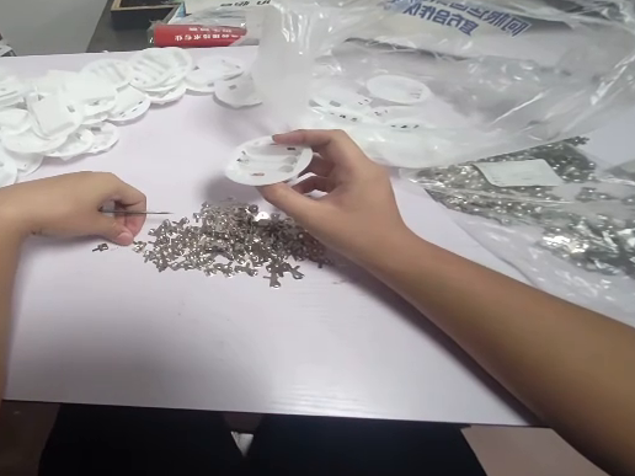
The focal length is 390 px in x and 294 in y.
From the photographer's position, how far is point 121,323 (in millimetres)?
286

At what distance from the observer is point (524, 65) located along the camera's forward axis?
1.571 feet

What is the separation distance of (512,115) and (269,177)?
12.45 inches

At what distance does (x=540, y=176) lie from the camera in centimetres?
47.8

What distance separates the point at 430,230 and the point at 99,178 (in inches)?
11.64

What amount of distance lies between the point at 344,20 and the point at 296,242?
0.343 m

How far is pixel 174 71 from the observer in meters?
0.404

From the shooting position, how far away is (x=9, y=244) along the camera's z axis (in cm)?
20.9

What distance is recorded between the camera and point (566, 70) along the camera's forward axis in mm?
467

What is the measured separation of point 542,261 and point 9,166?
48.8 centimetres

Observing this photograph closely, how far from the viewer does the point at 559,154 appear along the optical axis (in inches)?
19.72

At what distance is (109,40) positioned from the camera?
704 millimetres

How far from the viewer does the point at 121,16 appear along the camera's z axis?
719 mm

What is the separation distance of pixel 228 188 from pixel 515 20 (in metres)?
0.418

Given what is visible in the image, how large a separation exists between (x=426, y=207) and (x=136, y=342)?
11.85 inches

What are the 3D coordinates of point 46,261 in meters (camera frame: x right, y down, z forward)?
(-0.227, 0.036, 0.293)

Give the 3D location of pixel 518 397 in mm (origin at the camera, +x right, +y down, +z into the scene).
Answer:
(106, 122, 328)

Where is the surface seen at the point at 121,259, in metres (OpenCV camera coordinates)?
(-0.162, 0.030, 0.315)
